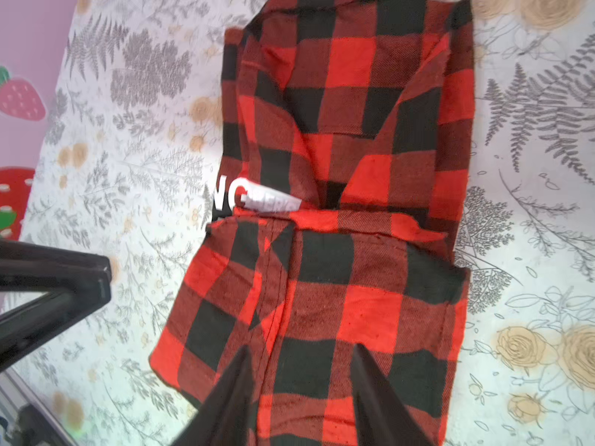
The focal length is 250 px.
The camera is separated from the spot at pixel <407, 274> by 17.2 cm.
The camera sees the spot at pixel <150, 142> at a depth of 33.7 cm.
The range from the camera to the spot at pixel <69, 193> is 40.2 cm.
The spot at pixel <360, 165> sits 21.4 cm from the camera.
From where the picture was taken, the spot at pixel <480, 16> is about 19.8 cm away.
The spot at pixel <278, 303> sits 19.9 cm from the camera.
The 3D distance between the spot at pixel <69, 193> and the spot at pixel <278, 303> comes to 41.5 cm.
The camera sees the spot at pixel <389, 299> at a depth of 17.7 cm.
